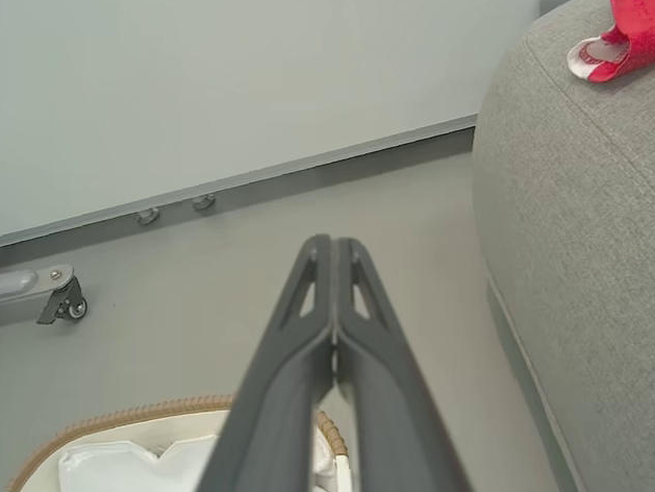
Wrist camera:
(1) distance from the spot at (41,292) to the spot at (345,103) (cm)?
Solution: approx 49.6 centimeters
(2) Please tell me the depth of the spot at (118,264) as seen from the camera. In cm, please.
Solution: The depth is 81.1 centimeters.
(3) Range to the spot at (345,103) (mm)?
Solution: 684 millimeters.
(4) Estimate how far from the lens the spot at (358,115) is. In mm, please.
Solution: Roughly 700 millimeters from the viewpoint.
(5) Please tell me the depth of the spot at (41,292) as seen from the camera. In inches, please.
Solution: 27.7 inches from the camera.
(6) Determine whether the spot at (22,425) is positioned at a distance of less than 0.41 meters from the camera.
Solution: no
